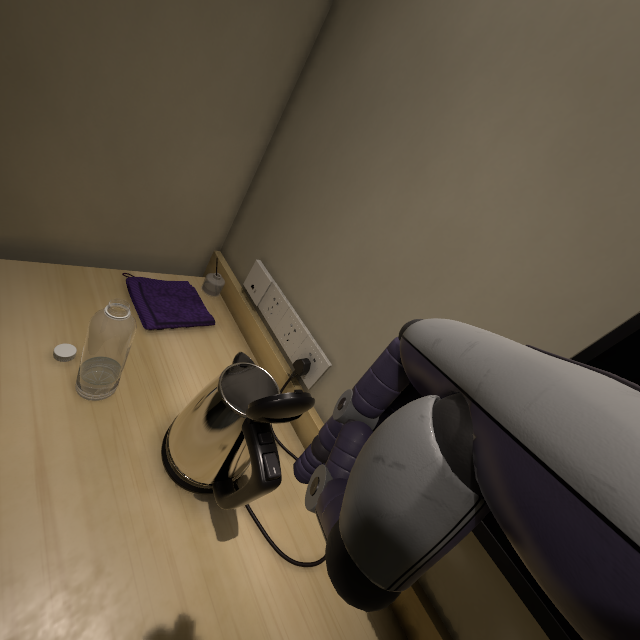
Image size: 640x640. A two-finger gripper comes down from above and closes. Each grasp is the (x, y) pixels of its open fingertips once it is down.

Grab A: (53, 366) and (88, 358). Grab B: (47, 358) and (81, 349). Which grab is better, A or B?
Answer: B

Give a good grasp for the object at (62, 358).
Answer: [[43, 353], [85, 355]]

